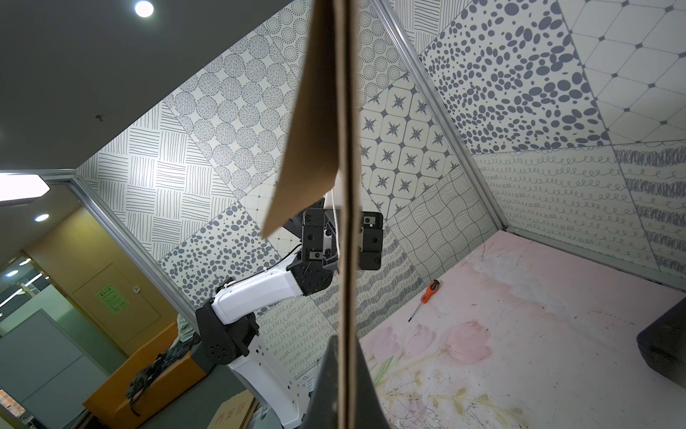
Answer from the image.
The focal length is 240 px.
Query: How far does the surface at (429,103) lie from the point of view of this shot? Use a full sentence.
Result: Relative to the camera, the surface at (429,103) sits at a depth of 775mm.
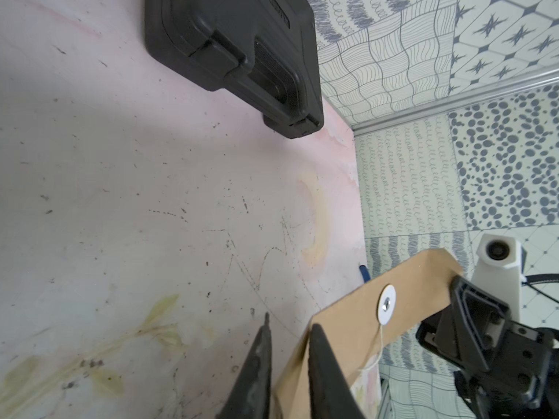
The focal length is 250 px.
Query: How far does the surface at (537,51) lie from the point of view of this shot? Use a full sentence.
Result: Relative to the camera, the surface at (537,51) sits at a depth of 501mm.
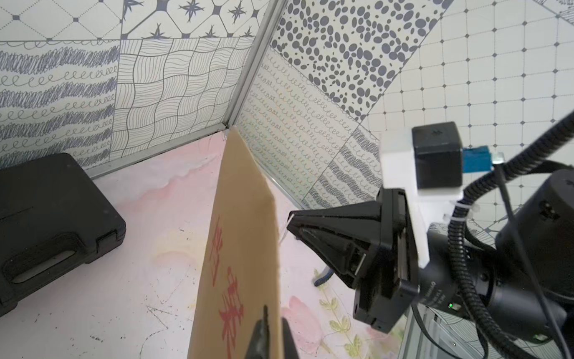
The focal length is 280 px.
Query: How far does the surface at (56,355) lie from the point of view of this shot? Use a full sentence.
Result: Relative to the camera, the surface at (56,355) sits at a depth of 372mm.
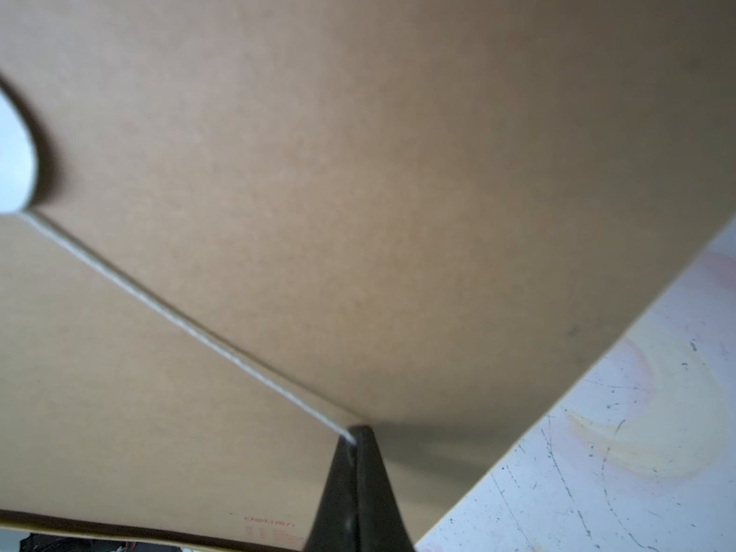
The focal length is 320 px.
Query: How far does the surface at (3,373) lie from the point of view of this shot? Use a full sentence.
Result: Relative to the camera, the surface at (3,373) sits at a depth of 82mm.
